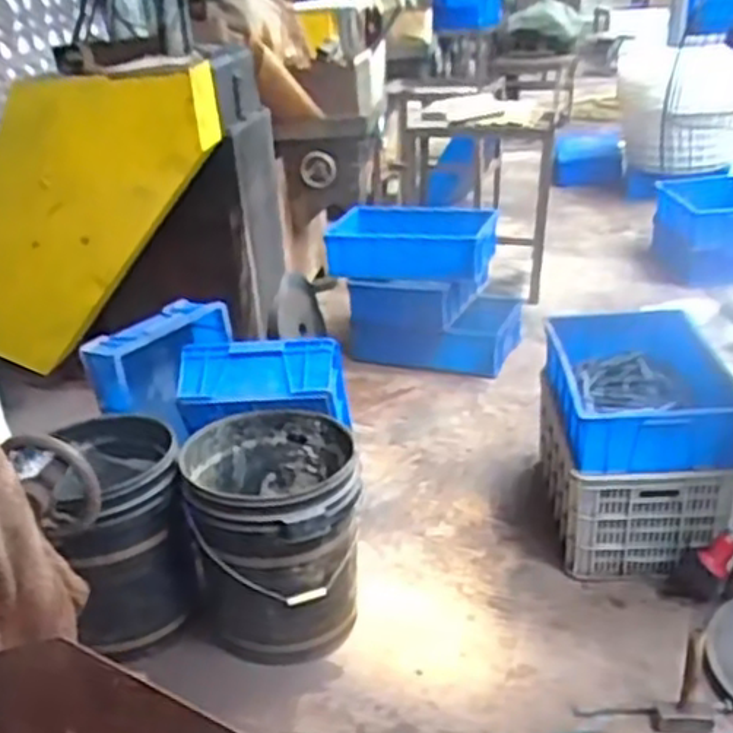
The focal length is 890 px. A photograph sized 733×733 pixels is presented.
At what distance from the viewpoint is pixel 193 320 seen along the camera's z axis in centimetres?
225.5

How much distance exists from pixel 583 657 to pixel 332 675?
20.77 inches

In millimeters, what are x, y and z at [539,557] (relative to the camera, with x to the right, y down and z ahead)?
(420, 464, 2133)

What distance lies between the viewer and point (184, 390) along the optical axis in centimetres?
195.2

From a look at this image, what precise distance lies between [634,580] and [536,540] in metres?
0.268

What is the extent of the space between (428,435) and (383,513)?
1.455ft

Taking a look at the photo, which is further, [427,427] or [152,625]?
[427,427]

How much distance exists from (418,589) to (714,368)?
2.928ft

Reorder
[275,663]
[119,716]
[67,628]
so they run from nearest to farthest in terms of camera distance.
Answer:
[119,716] → [67,628] → [275,663]

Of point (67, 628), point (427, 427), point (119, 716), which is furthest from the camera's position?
point (427, 427)

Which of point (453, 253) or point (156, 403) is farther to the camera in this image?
point (453, 253)

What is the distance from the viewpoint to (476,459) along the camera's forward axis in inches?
102.89

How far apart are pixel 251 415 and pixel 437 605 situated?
0.610 meters

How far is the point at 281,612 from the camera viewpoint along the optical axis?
1.764 metres

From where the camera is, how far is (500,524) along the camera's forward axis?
2.276 m

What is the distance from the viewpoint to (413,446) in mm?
2663

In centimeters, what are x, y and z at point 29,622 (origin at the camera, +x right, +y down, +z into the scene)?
(-26.8, 20.4, 68.6)

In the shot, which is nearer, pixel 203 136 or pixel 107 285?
pixel 203 136

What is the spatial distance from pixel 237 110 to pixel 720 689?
83.68 inches

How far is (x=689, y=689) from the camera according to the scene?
1.613 m

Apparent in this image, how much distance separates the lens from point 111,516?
1.762 m

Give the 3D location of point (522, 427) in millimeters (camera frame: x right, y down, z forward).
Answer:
(493, 195, 2822)

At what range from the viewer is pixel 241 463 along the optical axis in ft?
6.553
